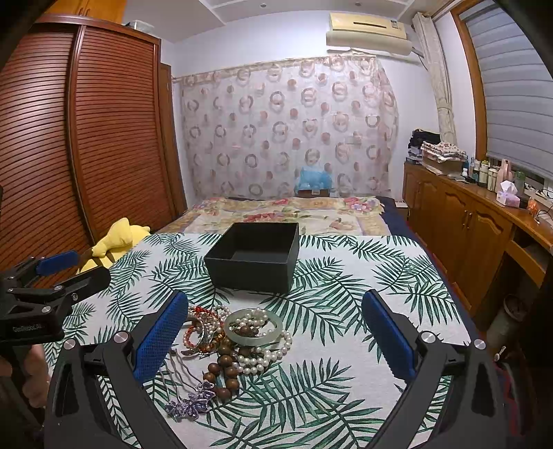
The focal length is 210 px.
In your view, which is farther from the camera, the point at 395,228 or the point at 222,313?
the point at 395,228

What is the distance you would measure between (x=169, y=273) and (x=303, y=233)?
32.14 inches

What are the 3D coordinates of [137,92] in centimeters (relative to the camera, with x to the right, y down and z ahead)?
(-86.0, -87.8, 89.8)

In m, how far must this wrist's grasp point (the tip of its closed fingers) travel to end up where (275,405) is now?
0.135

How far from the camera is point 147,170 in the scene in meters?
1.143

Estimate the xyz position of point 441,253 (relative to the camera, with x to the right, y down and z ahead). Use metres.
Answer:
(1.264, 0.156, 1.251)

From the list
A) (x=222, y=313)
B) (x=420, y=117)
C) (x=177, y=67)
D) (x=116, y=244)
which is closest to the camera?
(x=222, y=313)

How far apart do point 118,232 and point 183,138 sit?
190.9 centimetres

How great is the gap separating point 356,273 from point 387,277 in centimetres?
5.4

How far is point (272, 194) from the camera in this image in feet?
7.508

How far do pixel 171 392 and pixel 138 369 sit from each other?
0.590 ft

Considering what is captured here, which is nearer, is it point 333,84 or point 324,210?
point 324,210

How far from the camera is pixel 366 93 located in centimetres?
163.7

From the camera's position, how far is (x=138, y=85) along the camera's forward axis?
34.70 inches

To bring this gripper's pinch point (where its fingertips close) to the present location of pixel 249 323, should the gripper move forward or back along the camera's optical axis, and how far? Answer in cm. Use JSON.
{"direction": "forward", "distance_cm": 12.6}

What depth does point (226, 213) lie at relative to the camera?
144.2 cm

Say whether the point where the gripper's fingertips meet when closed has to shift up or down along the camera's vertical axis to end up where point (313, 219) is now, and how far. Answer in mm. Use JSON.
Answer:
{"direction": "up", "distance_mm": 115}

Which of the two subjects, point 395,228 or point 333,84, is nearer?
point 395,228

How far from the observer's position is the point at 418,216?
1.656 meters

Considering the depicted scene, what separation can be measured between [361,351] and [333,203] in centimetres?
131.5

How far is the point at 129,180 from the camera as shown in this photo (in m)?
1.001

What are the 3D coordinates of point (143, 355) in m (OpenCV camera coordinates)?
(-0.050, 0.047, 0.059)

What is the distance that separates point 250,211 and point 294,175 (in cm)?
92.2

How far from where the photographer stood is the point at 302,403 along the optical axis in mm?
157

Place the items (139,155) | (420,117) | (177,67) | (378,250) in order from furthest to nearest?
(177,67) → (420,117) → (139,155) → (378,250)

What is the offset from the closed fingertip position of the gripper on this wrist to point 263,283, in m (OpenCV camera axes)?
(-0.018, 0.036, 0.175)

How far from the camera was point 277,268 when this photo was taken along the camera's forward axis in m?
0.286
